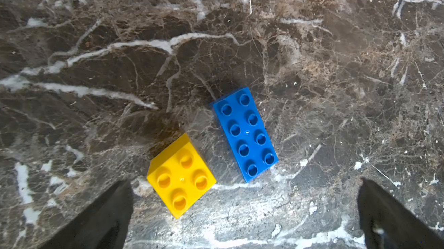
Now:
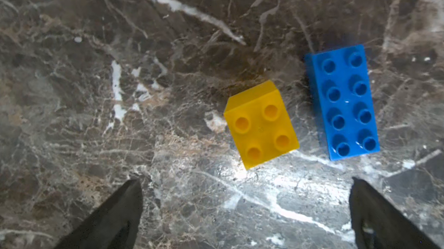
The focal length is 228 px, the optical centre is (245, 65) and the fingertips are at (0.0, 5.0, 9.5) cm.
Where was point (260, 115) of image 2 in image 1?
[179, 167]
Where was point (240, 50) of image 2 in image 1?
[153, 114]
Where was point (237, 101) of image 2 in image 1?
[159, 160]
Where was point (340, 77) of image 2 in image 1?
[237, 115]
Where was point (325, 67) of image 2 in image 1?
[224, 111]
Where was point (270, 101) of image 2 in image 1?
[185, 152]
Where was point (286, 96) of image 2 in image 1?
[202, 141]
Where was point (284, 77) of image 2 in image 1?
[197, 126]
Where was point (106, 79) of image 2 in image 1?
[9, 185]
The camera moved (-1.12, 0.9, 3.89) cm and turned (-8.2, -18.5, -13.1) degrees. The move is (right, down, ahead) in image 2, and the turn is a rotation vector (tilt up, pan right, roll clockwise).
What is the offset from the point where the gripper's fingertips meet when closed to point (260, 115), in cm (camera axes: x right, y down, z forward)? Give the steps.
In image 1: (179, 167)
Lens distortion: small, but non-square pixels can throw off triangulation
Depth by eye ~ 12.0 cm
Right of the camera = (x - centre x) * depth / focal length = (260 - 245) * 12.0 / 228 = 0.8 cm
Down from the camera = (y - centre y) * depth / focal length = (115 - 65) * 12.0 / 228 = 2.6 cm
Offset = (right, down, depth) - fingertips = (0.8, 2.6, 12.0) - (0.0, 5.0, 9.5) = (0.8, -2.4, 2.5) cm
Between the fingers? no
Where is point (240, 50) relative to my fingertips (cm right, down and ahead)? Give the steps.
In image 1: (153, 114)
Lens distortion: small, but non-square pixels can throw off triangulation
Depth by eye ~ 15.6 cm
Right of the camera = (x - centre x) * depth / focal length = (240 - 245) * 15.6 / 228 = -0.3 cm
Down from the camera = (y - centre y) * depth / focal length = (50 - 65) * 15.6 / 228 = -1.0 cm
Offset = (right, down, depth) - fingertips = (-0.3, -1.0, 15.6) - (0.0, 5.0, 9.5) = (-0.3, -6.0, 6.1) cm
Between the fingers? no
